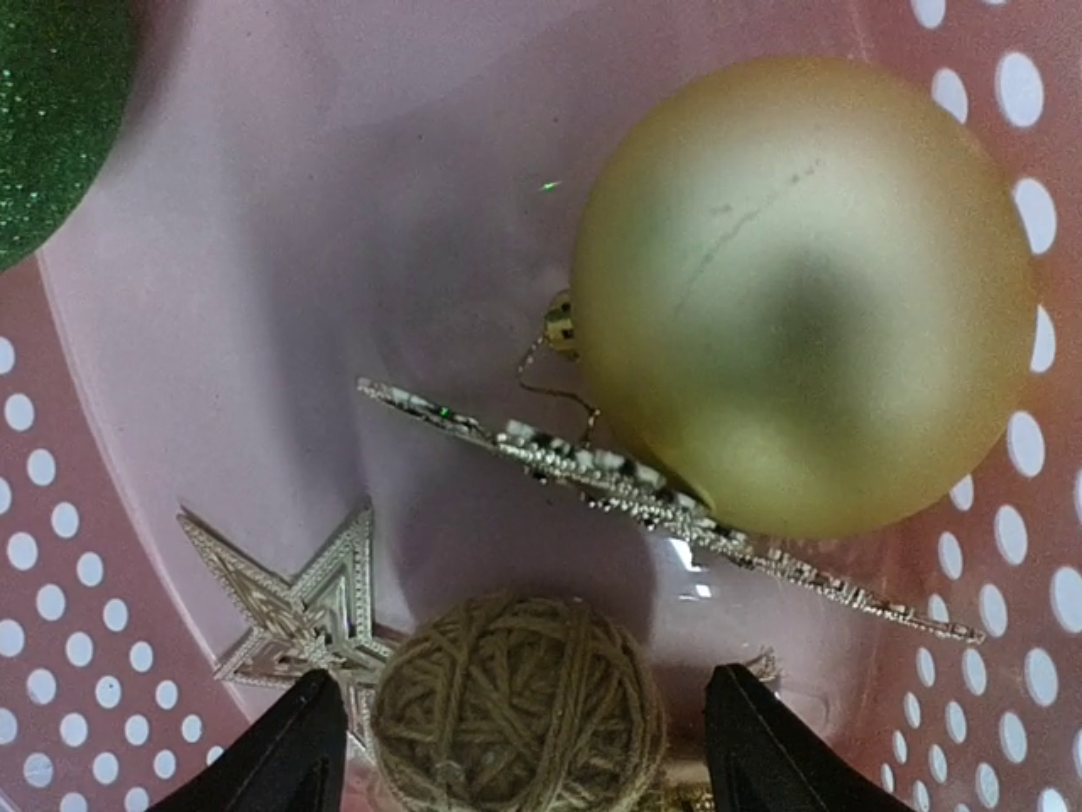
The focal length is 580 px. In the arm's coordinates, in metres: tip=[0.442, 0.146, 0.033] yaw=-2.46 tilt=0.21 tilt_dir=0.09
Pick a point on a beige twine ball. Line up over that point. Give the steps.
Beige twine ball: pixel (519, 702)
Going straight down, the gripper lands at: (525, 703)
Gap right in the image: about 0.001 m
Gap up in the image: about 0.007 m
Image right, in the arm's axes = (cos(yaw), sin(yaw)) = (cos(-2.46), sin(-2.46)) = (-0.777, -0.630)
Image up, in the arm's axes = (-sin(yaw), cos(yaw)) = (0.630, -0.777)
Move = gap right * image right + gap up * image up = 0.001 * (-0.777, -0.630) + 0.007 * (0.630, -0.777) = (0.004, -0.006) m
Target = tip + move = (0.442, 0.146) + (0.004, -0.006) = (0.446, 0.140) m
Distance to move = sqrt(0.004^2 + (-0.006)^2) = 0.007 m
Lined up already (within 0.02 m)? 0.007 < 0.02, so yes
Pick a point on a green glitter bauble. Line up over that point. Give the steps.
Green glitter bauble: pixel (65, 122)
Going straight down, the gripper lands at: (525, 703)
Gap right in the image: about -0.069 m
Gap up in the image: about 0.102 m
Image right, in the arm's axes = (cos(yaw), sin(yaw)) = (cos(-2.46), sin(-2.46)) = (-0.777, -0.630)
Image up, in the arm's axes = (-sin(yaw), cos(yaw)) = (0.630, -0.777)
Move = gap right * image right + gap up * image up = -0.069 * (-0.777, -0.630) + 0.102 * (0.630, -0.777) = (0.118, -0.036) m
Target = tip + move = (0.442, 0.146) + (0.118, -0.036) = (0.560, 0.110) m
Distance to move = sqrt(0.118^2 + (-0.036)^2) = 0.123 m
Lined up already (within 0.02 m)? 0.123 >= 0.02, so no
